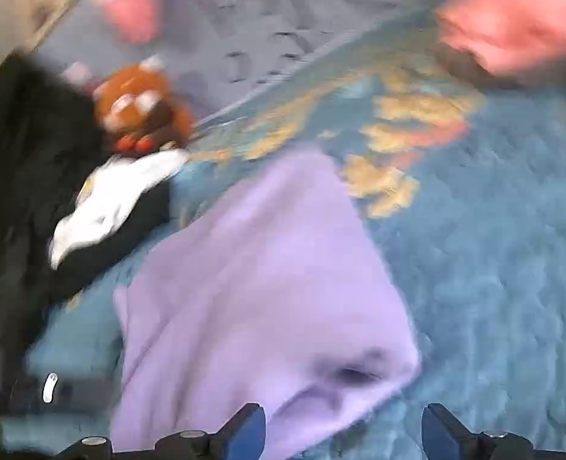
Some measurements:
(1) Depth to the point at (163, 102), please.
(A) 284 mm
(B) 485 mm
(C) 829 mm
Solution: C
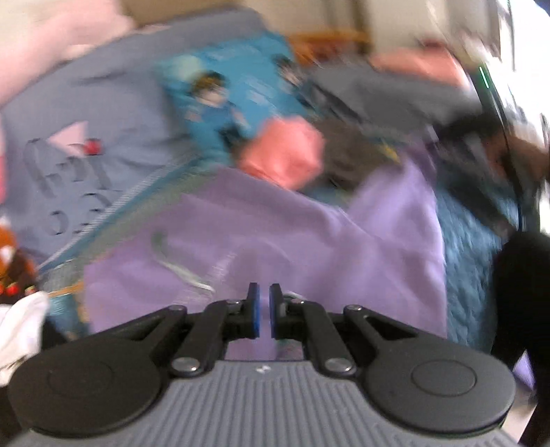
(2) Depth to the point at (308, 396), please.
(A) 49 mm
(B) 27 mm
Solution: A
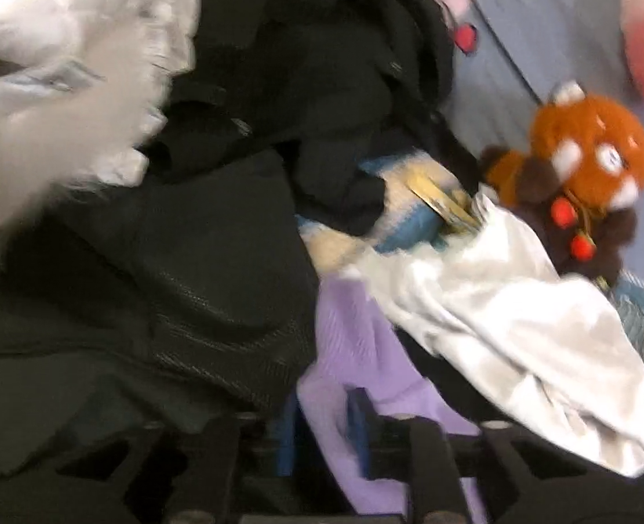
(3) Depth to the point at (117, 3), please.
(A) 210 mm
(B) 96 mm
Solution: A
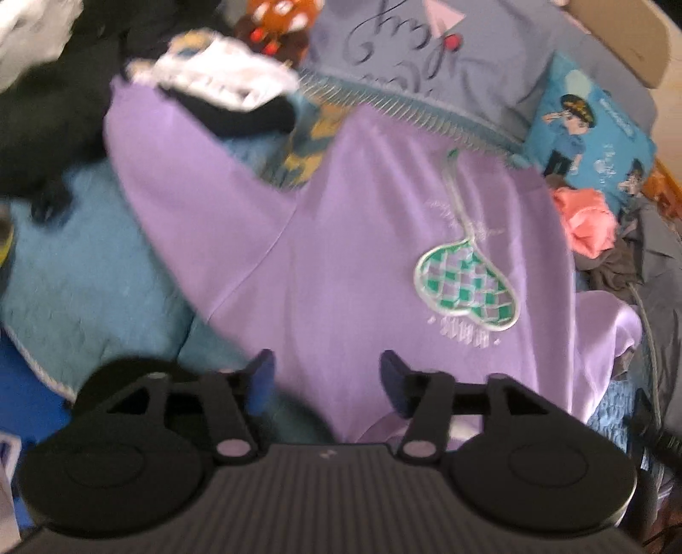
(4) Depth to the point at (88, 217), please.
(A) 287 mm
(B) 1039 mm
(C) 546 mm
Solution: A
